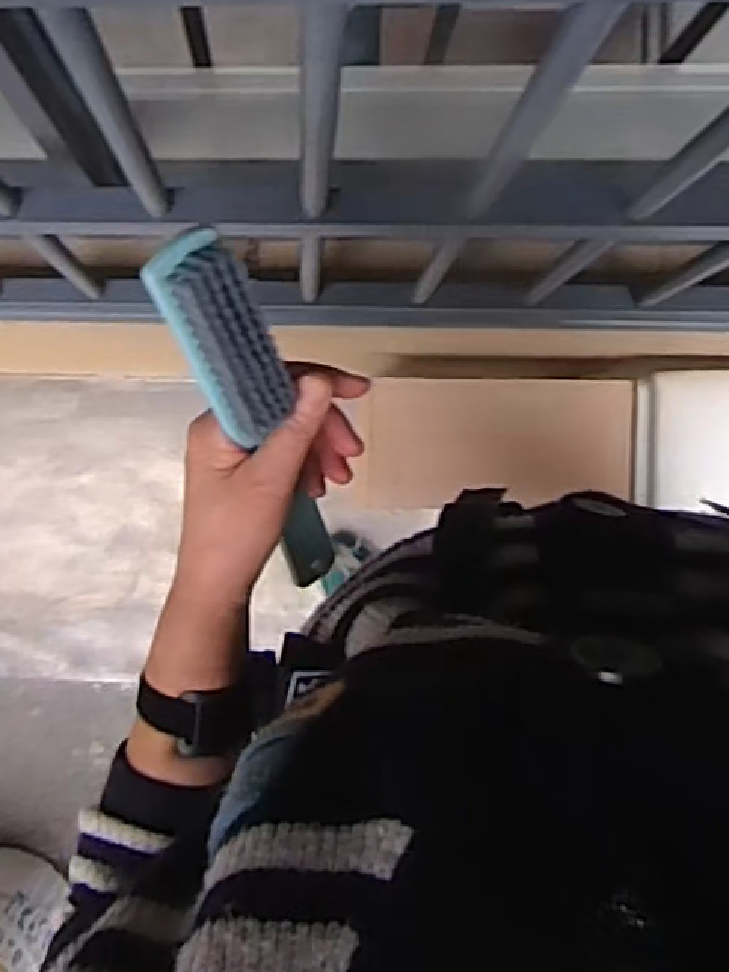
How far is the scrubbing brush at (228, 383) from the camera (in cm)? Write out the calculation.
Opposite edges: (169, 241), (333, 565)
True size across the view ≈ 18.4 cm
Size in pixels = √((333 − 169)² + (565 − 241)²) = 363 px
Focal length ≈ 880 px
Depth = focal length × true size ÷ size in pixels = 880 × 18.4 ÷ 363 = 44.6 cm
